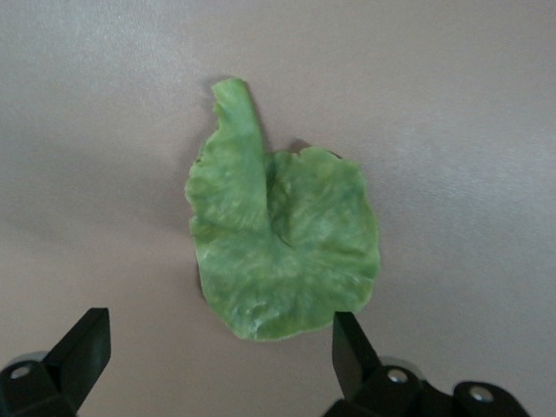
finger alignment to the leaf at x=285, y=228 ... right 3.2 centimeters, then up 3.5 centimeters
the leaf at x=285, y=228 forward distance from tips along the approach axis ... 5.0 centimeters
